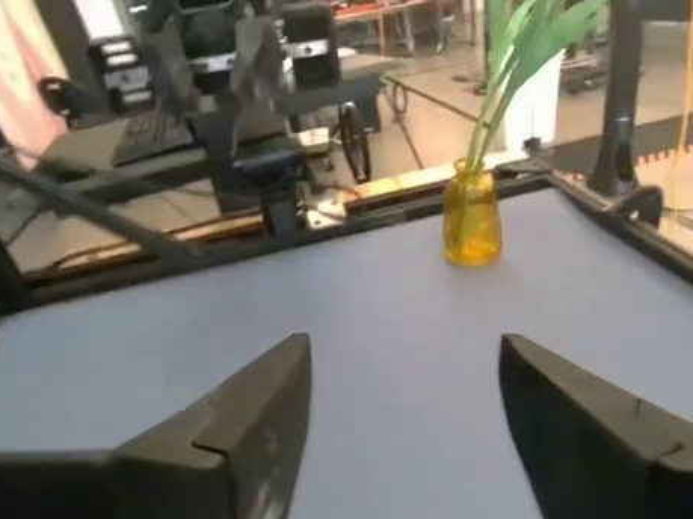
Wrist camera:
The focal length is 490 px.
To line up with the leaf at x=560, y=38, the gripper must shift right.
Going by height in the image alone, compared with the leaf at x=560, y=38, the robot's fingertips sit lower.
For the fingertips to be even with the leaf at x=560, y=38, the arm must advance 357 millimeters.
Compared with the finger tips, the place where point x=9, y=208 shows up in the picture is higher.
